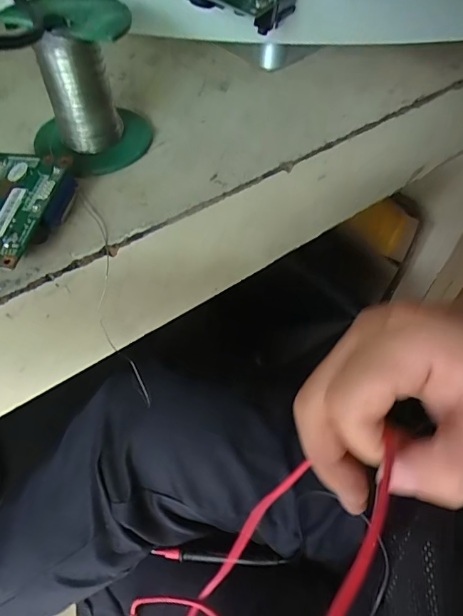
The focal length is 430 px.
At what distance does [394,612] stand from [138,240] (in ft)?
0.929

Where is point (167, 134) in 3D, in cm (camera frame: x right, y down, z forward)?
(-4.0, -10.8, 27.3)

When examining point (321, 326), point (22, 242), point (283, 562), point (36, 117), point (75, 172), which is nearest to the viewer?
point (22, 242)

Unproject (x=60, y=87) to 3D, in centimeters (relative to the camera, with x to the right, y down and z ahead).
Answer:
(-8.9, -11.5, 23.1)

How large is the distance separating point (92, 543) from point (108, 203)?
28.1 centimetres

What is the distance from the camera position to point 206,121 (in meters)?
0.280

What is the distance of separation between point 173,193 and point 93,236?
0.052 m

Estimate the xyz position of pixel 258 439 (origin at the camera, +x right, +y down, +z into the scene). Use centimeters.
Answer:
(2.2, 10.6, 33.8)

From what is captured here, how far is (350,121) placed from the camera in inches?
11.08

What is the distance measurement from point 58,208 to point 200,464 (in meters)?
0.216

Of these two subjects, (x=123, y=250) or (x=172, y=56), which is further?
(x=172, y=56)

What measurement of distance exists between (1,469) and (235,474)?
1.023 feet

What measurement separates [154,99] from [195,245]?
114 mm

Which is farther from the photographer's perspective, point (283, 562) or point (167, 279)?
point (283, 562)

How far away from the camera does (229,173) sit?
0.826 ft

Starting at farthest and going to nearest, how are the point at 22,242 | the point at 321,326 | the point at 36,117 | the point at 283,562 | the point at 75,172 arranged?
the point at 321,326 > the point at 283,562 > the point at 36,117 > the point at 75,172 > the point at 22,242

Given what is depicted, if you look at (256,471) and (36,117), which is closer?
(36,117)

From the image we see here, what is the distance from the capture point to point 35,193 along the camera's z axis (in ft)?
0.711

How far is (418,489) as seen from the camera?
15.8cm

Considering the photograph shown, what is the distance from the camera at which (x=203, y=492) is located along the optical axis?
0.336 meters

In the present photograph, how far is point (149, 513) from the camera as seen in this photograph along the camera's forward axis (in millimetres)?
351

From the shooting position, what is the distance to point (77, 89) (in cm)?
23.1

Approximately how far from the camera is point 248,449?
336 millimetres
